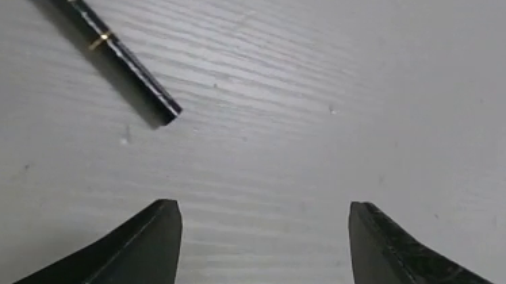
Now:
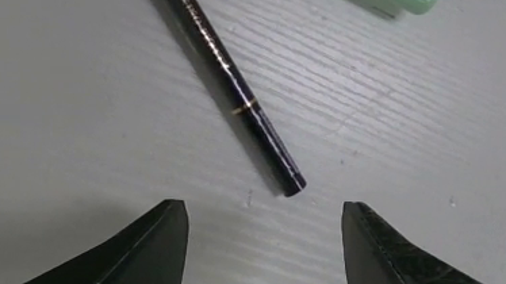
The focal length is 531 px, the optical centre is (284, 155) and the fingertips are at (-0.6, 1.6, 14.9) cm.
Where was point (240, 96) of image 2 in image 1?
[93, 29]
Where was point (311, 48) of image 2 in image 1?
out of view
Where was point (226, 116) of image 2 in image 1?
[85, 55]
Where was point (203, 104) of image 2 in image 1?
[59, 46]
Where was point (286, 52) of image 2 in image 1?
out of view
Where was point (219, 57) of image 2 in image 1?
out of view
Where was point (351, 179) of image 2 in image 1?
[227, 101]
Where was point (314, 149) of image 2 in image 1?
[184, 76]
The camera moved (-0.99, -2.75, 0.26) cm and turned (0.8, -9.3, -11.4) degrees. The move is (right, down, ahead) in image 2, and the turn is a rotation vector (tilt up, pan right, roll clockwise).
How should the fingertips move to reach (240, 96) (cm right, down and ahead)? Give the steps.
Same point in image 1: (93, 29)
Lens distortion: small
With the camera's turn undone = (93, 29) rotated by (-0.8, 9.3, 11.4) degrees = (212, 16)
Disparity in y = 16 - 96 = -80 px
Pixels from centre = 16 - 155 = -139 px
Depth = (focal length * move down - pixels from centre * move ahead) / disparity = (531 * (-2.75) - (-139) * 0.26) / (-80) = (-1460.25 - (-36.14)) / (-80) = -1424.11 / (-80) = 17.8 cm
Right of the camera = (x - centre x) * depth / focal length = (240 - 284) * 17.8 / 531 = -1.5 cm
Down from the camera = (y - centre y) * depth / focal length = (96 - 155) * 17.8 / 531 = -2.0 cm
Offset = (right, down, depth) - fingertips = (-1.5, -2.0, 17.8) - (-0.6, 1.6, 14.9) = (-0.9, -3.6, 2.9) cm
Between the fingers? no
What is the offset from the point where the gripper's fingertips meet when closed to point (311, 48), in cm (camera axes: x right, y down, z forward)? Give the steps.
Same point in image 1: out of view, so can't triangulate
Depth ≈ 19.3 cm
Right of the camera = (x - centre x) * depth / focal length = (311 - 284) * 19.3 / 531 = 1.0 cm
Down from the camera = (y - centre y) * depth / focal length = (48 - 155) * 19.3 / 531 = -3.9 cm
Offset = (right, down, depth) - fingertips = (1.0, -3.9, 19.3) - (-0.6, 1.6, 14.9) = (1.6, -5.5, 4.4) cm
Between the fingers? no
